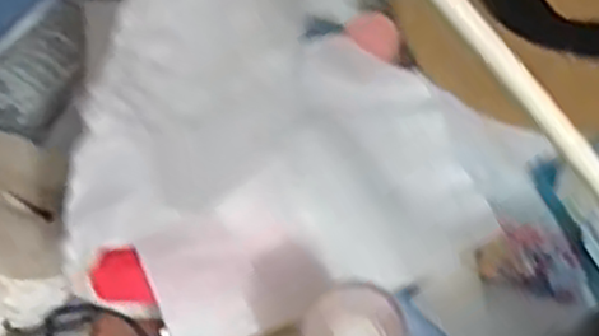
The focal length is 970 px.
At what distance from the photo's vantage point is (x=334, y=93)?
52.8cm

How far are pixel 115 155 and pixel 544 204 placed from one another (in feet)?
0.921

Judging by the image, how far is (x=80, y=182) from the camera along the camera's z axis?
1.347ft

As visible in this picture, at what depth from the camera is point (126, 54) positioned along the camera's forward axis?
1.161ft

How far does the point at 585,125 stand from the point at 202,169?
0.233 meters

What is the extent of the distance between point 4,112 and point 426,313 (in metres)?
0.291

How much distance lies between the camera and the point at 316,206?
1.776ft

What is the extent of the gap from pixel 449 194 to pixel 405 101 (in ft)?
0.195

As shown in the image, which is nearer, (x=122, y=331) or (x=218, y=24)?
(x=218, y=24)

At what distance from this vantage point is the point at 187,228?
1.625 feet

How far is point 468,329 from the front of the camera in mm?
568

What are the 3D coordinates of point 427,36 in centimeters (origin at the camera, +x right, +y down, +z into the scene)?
(9.5, -9.8, 72.5)

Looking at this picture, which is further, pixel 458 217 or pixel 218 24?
pixel 458 217

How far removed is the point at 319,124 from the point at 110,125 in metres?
0.156

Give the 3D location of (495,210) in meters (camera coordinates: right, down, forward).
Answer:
(0.114, 0.025, 0.561)

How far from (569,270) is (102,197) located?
0.952ft

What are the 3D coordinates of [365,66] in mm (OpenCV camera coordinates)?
(36, -56, 536)

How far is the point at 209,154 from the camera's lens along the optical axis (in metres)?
0.500

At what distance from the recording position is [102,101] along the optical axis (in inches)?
15.01

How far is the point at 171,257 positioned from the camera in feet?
1.609
